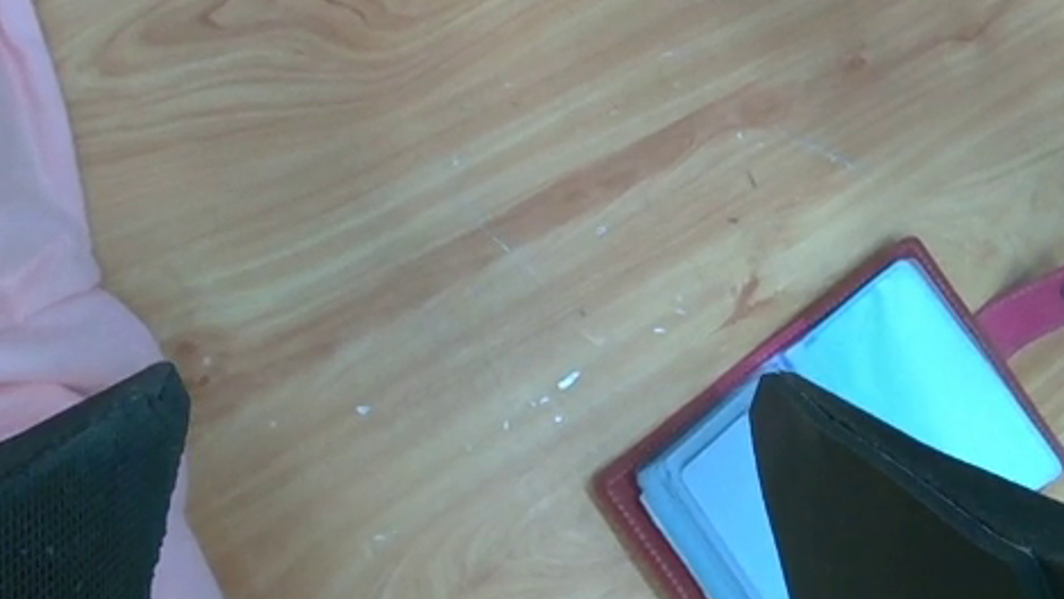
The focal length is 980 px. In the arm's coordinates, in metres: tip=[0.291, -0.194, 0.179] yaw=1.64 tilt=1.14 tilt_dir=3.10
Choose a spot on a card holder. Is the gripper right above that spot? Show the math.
Card holder: at (677, 507)
Where the gripper would land: (340, 442)
Gap right in the image ≈ 0.108 m
Gap up in the image ≈ -0.018 m
Image right, in the arm's axes = (cos(yaw), sin(yaw)) = (cos(1.64), sin(1.64)) = (-0.069, 0.998)
Image up, in the arm's axes = (-sin(yaw), cos(yaw)) = (-0.998, -0.069)
Move = gap right × image right + gap up × image up = 0.108 × (-0.069, 0.998) + (-0.018) × (-0.998, -0.069) = (0.011, 0.109) m
Goal = tip + move = (0.291, -0.194) + (0.011, 0.109) = (0.302, -0.085) m
Length of the move = √(0.011² + 0.109²) = 0.110 m
Lined up (within 0.02 m)? 0.110 ≥ 0.02, so no
